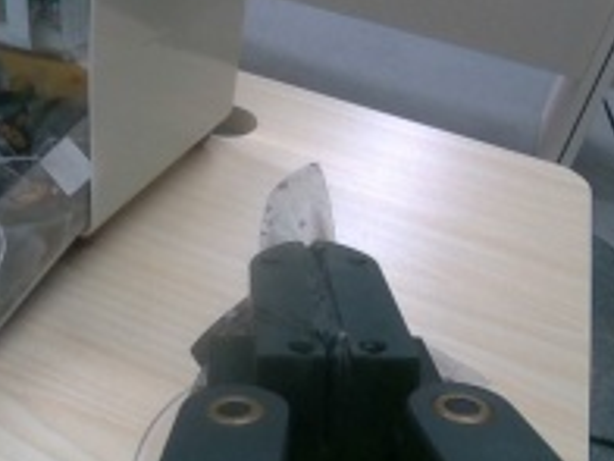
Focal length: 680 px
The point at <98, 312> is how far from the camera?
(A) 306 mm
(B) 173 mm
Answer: (A) 306 mm
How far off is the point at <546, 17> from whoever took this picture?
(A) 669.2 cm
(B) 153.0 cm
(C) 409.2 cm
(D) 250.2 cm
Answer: (B) 153.0 cm
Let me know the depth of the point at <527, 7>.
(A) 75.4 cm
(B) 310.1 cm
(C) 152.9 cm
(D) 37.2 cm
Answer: (C) 152.9 cm
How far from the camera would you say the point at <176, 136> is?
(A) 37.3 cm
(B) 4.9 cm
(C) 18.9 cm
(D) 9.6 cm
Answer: (A) 37.3 cm
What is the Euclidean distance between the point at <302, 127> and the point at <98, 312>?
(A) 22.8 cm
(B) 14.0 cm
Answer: (A) 22.8 cm
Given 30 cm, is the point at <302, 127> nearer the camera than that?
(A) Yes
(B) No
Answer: (B) No
